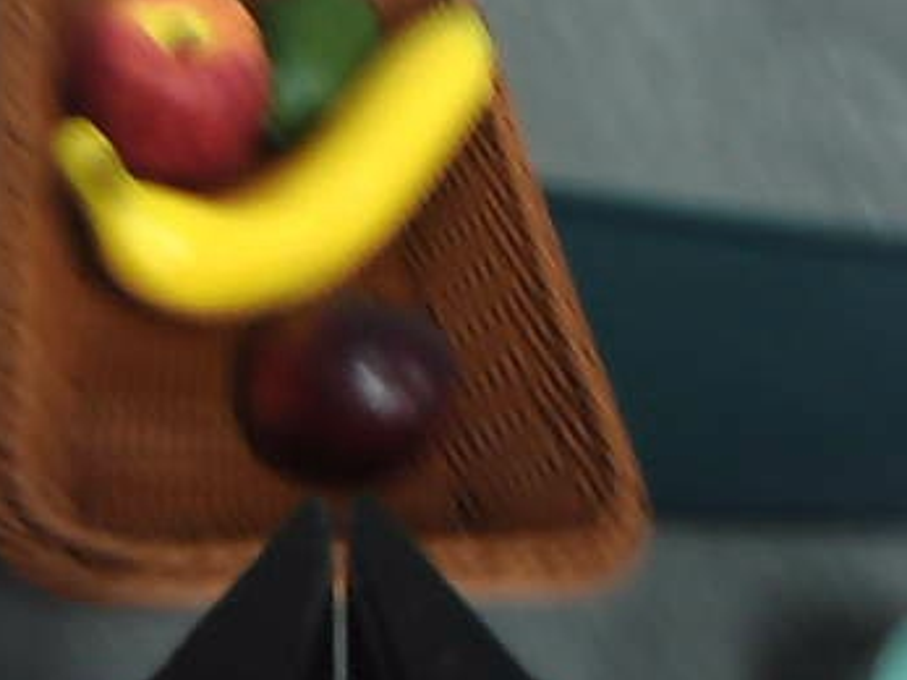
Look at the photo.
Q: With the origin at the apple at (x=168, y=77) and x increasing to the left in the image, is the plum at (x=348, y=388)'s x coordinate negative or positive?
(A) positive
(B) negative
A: B
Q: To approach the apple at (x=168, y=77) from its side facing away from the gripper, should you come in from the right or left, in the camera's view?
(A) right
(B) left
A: B
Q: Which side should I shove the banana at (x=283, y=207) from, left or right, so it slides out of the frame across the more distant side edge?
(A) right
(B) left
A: B
